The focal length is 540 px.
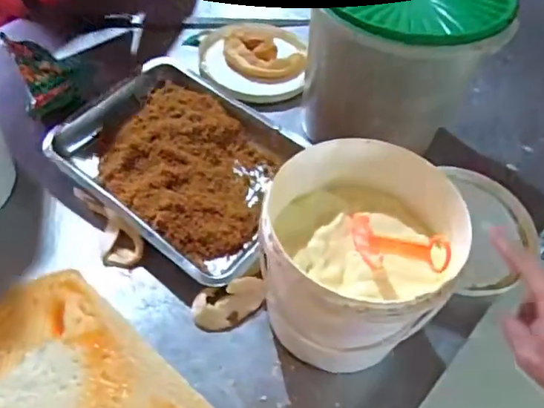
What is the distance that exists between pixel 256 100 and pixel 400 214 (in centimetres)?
39.9

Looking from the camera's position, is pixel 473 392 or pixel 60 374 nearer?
pixel 60 374

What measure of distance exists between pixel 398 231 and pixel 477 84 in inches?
17.60

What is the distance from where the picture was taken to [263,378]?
612 millimetres

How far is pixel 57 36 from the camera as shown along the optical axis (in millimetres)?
1071

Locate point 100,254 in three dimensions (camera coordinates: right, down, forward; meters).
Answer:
(-0.218, 0.064, 0.683)

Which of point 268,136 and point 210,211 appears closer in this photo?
point 210,211

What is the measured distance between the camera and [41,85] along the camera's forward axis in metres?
0.799

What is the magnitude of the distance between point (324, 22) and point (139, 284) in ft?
1.329

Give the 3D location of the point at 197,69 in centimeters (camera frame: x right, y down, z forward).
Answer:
(-12.5, -22.7, 91.2)

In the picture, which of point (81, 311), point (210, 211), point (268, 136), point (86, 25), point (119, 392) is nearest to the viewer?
point (119, 392)

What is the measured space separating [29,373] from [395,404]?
1.330 ft

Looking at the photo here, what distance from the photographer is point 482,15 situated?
65.2 centimetres

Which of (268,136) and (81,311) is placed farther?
(268,136)

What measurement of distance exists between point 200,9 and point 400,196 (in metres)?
0.641

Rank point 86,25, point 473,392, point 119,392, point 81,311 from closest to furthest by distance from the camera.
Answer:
point 119,392 < point 81,311 < point 86,25 < point 473,392

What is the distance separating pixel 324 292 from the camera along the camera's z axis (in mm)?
476

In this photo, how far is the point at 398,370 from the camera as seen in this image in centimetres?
63.3

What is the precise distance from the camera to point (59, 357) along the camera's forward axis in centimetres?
58.5

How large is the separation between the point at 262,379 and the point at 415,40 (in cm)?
42.2

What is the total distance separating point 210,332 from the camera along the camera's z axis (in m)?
0.642

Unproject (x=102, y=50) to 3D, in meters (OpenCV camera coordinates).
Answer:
(-0.290, -0.263, 0.919)

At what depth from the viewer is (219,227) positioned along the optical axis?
2.326 ft
